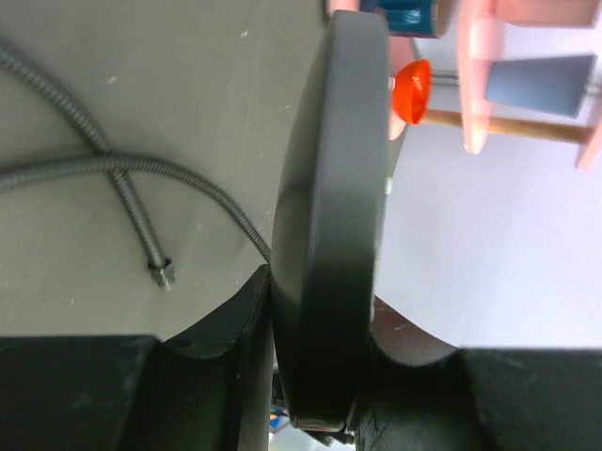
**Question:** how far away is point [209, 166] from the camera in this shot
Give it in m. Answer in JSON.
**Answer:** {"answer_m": 0.392}

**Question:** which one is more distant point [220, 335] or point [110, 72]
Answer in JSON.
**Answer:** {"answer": "point [110, 72]"}

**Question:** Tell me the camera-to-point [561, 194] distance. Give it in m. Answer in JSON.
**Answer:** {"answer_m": 0.767}

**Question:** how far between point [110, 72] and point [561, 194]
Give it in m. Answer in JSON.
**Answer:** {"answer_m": 0.845}

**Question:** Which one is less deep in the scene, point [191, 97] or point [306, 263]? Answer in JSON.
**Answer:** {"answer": "point [306, 263]"}

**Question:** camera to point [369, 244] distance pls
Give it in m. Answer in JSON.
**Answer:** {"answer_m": 0.077}

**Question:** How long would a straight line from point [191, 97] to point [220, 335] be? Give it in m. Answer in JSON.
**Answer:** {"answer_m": 0.321}

